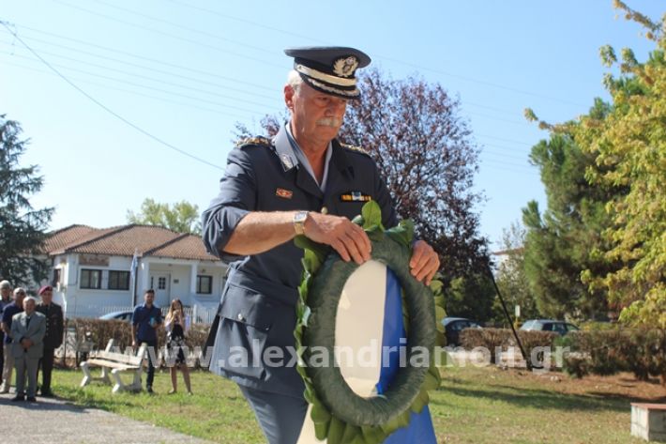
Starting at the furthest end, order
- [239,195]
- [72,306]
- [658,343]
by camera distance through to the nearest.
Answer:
[72,306]
[658,343]
[239,195]

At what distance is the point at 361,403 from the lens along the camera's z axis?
2.01 meters

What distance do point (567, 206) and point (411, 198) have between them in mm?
8033

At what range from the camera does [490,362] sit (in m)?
24.2

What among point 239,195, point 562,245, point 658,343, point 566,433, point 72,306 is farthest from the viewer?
point 72,306

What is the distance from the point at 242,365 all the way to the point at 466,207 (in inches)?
648

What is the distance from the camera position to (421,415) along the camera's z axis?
7.57ft

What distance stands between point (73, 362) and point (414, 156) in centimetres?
974

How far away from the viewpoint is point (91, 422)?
955 centimetres

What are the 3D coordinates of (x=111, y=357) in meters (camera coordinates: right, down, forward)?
(-4.35, 2.65, 14.73)

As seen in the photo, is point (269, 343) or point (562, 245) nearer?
point (269, 343)

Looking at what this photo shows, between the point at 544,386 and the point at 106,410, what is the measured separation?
40.7ft

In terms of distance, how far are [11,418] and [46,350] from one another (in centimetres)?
297

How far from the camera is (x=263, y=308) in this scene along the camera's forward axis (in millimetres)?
2262

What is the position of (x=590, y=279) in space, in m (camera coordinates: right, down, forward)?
(5.21, 1.16, 15.22)

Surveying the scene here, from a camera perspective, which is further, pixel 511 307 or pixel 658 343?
pixel 511 307

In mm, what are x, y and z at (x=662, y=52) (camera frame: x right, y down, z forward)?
(5985, -3082, 13641)

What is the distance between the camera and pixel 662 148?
425 inches

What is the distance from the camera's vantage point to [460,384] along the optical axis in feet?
61.0

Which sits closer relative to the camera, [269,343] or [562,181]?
[269,343]

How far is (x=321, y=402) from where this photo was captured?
6.46 ft

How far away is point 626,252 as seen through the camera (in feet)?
45.8

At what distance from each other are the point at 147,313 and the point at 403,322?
40.6 ft
